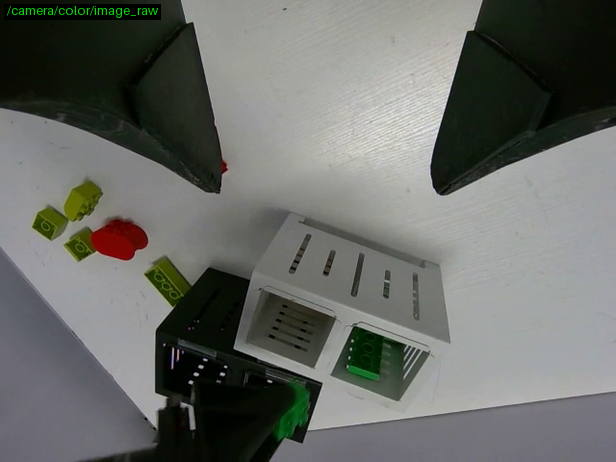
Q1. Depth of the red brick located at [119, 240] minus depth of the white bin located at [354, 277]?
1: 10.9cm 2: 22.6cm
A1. 1: 10.9cm

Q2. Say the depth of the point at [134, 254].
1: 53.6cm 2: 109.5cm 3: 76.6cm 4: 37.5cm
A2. 1: 53.6cm

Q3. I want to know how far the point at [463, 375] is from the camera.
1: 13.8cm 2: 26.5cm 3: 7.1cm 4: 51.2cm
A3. 4: 51.2cm

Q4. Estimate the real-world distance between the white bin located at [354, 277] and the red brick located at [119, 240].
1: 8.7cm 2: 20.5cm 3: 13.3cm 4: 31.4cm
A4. 4: 31.4cm

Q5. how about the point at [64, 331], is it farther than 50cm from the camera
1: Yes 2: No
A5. 1: Yes

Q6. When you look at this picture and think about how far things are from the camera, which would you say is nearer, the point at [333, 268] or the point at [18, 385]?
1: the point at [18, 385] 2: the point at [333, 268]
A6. 2: the point at [333, 268]

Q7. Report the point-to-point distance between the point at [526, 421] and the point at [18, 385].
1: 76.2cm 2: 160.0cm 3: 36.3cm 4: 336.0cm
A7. 1: 76.2cm

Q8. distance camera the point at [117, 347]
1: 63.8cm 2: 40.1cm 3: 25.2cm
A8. 1: 63.8cm

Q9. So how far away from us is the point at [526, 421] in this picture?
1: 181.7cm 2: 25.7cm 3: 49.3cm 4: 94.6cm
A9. 3: 49.3cm

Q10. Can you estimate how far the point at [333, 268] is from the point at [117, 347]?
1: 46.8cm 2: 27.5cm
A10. 1: 46.8cm

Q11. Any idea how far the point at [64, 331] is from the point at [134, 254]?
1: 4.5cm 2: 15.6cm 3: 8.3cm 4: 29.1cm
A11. 4: 29.1cm

